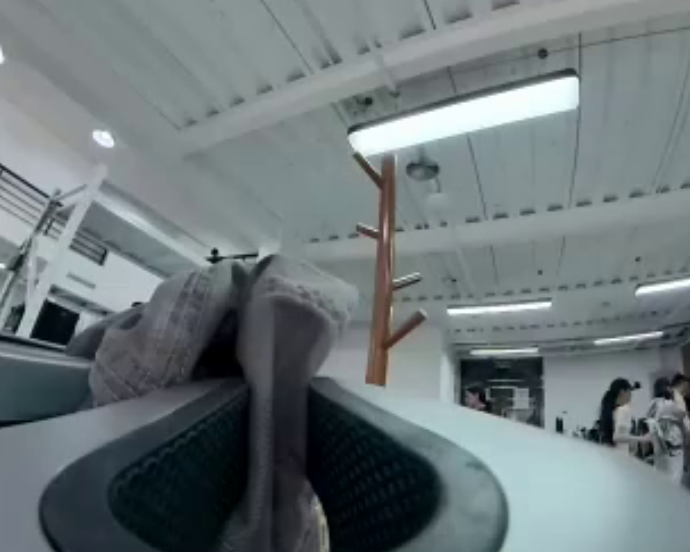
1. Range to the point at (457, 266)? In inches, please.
Approximately 164.2 inches.
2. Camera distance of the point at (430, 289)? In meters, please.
Around 4.961 meters.
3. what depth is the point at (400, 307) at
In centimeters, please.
Estimated at 565.5 centimeters.
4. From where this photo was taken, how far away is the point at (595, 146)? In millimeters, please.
Roughly 2126 millimeters from the viewpoint.
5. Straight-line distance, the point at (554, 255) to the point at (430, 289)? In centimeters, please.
Approximately 176.3 centimeters.
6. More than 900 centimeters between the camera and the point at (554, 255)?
No
